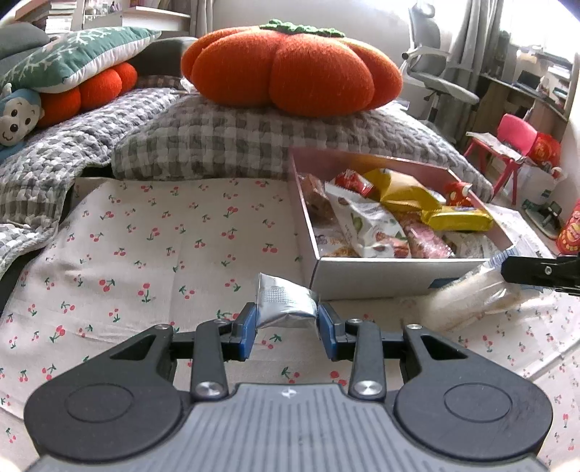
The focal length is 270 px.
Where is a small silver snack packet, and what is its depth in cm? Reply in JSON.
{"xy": [285, 305], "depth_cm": 14.3}
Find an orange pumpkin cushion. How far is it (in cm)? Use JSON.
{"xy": [294, 65], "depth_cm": 26.8}
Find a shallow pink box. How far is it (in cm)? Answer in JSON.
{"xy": [373, 278], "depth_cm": 19.4}
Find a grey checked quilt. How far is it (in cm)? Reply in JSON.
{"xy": [225, 145], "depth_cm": 31.5}
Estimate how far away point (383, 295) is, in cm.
21.1
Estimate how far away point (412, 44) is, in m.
1.233
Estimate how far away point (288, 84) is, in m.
0.281
